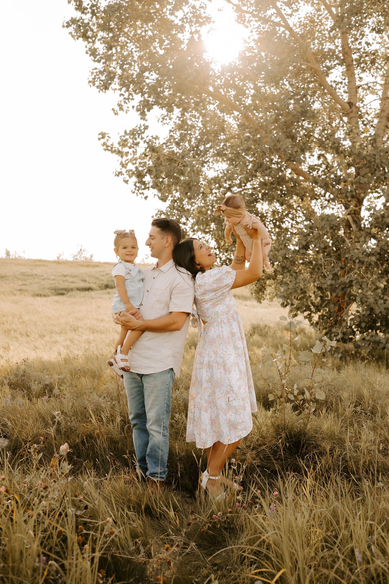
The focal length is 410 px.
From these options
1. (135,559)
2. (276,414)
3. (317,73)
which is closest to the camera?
(135,559)

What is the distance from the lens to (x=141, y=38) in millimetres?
8945

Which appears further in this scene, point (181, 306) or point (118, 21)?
point (118, 21)

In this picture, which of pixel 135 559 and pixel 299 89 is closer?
pixel 135 559

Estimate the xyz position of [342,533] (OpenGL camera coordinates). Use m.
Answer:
(0.83, -1.36, -2.28)

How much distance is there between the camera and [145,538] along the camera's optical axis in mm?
2492

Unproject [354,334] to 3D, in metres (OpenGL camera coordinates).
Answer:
(3.21, -0.85, -8.18)

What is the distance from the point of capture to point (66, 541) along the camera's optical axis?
227cm

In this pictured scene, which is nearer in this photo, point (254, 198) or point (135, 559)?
point (135, 559)

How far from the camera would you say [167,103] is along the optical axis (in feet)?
27.8

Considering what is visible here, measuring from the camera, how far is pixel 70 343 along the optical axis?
1095 cm

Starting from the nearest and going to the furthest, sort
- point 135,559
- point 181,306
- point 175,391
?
point 135,559, point 181,306, point 175,391

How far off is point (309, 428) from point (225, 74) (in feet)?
27.0

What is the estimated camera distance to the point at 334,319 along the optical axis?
877 centimetres

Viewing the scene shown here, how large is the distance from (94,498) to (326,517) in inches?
59.3

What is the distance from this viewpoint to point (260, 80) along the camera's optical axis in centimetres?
873

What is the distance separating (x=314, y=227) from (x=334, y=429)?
4793 millimetres

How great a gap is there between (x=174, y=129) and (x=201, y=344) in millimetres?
7010

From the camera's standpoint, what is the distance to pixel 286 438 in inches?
161

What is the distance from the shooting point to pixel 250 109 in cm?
892

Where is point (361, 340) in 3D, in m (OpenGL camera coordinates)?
(3.19, -0.93, -7.78)

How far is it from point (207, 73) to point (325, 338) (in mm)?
6979

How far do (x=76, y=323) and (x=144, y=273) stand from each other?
447 inches
